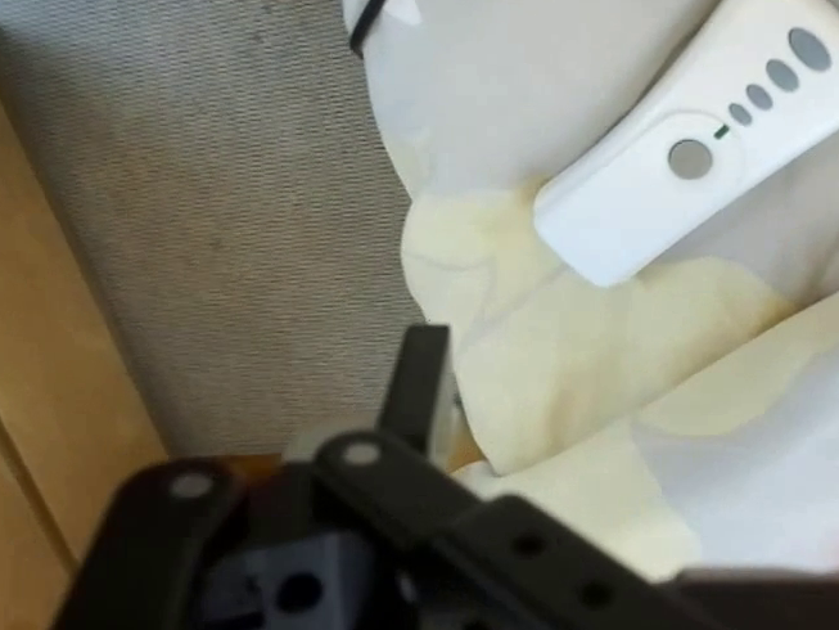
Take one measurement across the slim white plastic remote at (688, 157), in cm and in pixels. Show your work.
Real size ≈ 13.1 cm
Opposite edges: (575, 271), (836, 10)
Apparent size = sqrt((836 - 575)^2 + (271 - 10)^2) = 369 px
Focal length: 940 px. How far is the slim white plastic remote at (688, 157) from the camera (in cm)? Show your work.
Depth = focal length * real size / apparent size = 940 * 13.1 / 369 = 33.4 cm
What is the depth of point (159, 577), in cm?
9.2
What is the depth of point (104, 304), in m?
1.296
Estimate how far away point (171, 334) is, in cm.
131.5
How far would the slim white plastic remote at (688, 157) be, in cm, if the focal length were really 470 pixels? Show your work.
Depth = focal length * real size / apparent size = 470 * 13.1 / 369 = 16.7 cm
